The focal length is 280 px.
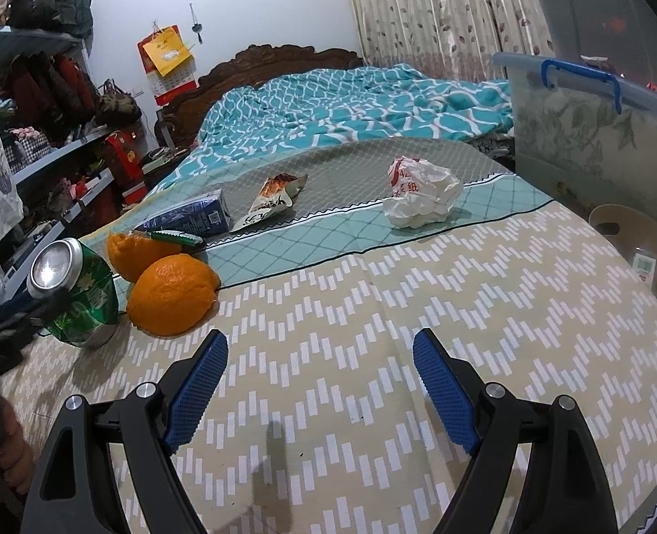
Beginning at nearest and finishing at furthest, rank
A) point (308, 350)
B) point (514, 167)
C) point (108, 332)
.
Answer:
1. point (308, 350)
2. point (108, 332)
3. point (514, 167)

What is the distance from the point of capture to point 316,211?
320 mm

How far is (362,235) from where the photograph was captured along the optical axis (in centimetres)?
26.0

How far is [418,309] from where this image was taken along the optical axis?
177mm

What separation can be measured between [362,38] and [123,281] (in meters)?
2.564

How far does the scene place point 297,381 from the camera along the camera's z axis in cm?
15.4

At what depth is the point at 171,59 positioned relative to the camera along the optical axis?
4.949 feet

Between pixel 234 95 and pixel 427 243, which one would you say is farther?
pixel 234 95

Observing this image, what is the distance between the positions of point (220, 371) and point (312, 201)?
10.59 inches

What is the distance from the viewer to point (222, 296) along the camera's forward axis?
0.748 feet

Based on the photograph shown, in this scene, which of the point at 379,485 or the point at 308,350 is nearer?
the point at 379,485

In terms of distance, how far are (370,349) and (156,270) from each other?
182 mm

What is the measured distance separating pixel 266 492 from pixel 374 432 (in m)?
0.063

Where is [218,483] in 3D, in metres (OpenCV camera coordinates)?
(-0.057, 0.115, 0.107)

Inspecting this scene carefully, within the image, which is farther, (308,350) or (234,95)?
(234,95)

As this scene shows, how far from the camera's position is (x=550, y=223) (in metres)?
0.212

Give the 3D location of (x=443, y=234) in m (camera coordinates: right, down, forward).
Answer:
(0.103, -0.029, 0.235)

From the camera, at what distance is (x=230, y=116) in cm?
164.3

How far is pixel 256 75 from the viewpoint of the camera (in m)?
1.827

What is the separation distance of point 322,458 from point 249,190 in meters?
0.409

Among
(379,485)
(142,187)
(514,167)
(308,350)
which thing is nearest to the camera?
(379,485)

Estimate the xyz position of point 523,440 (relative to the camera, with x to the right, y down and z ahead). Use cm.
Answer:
(5.8, 5.1, 5.5)

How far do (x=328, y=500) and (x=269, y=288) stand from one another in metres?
0.164
